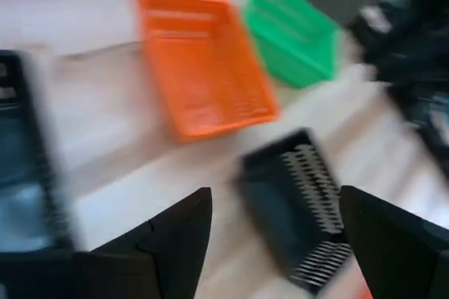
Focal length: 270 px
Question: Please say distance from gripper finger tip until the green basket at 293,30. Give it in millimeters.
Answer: That's about 405 mm.

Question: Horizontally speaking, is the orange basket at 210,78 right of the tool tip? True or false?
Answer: false

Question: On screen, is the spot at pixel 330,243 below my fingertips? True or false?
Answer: True.

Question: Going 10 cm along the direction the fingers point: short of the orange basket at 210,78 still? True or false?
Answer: true

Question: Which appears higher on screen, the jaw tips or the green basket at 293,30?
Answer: The green basket at 293,30 is higher in the shot.

